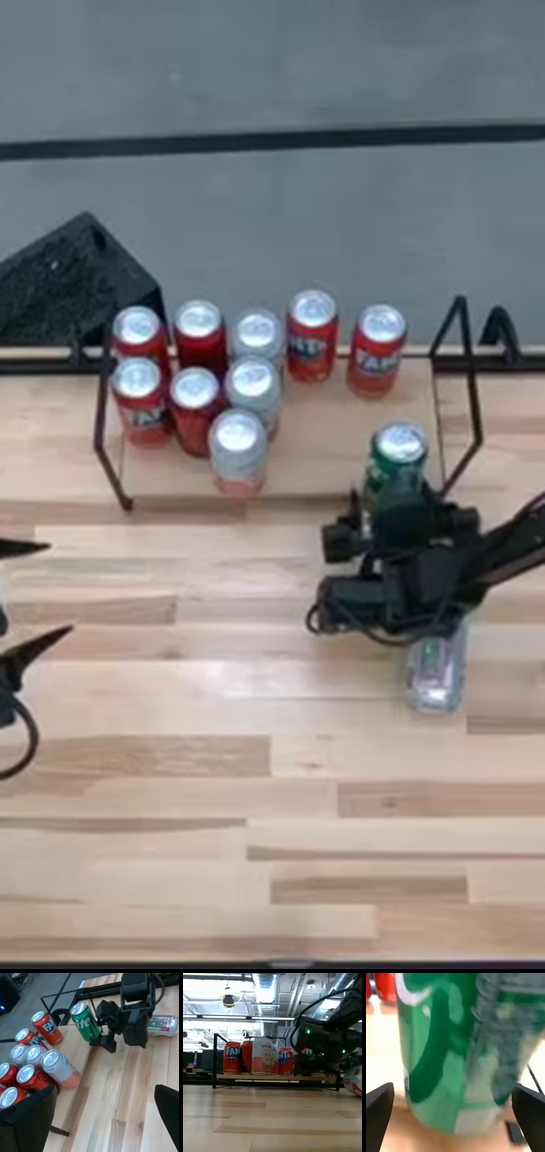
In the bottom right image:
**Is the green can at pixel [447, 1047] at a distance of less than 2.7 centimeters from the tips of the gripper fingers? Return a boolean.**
false

